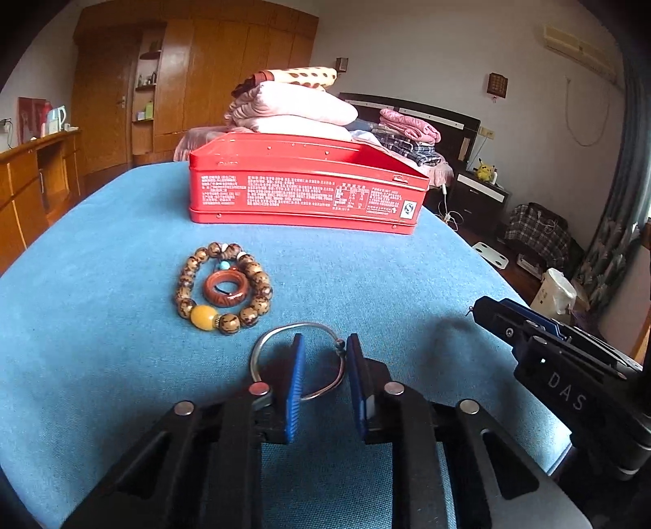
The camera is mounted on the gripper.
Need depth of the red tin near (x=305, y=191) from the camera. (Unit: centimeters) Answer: Roughly 22 cm.
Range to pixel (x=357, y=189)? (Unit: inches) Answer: That's 9 in.
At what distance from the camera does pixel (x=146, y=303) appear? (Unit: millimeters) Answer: 129 mm or so.
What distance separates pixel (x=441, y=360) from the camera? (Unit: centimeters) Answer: 13 cm or so.
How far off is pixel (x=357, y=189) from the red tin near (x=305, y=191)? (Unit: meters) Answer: I'd say 0.05 m.
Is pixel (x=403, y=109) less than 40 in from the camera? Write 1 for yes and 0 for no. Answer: 0
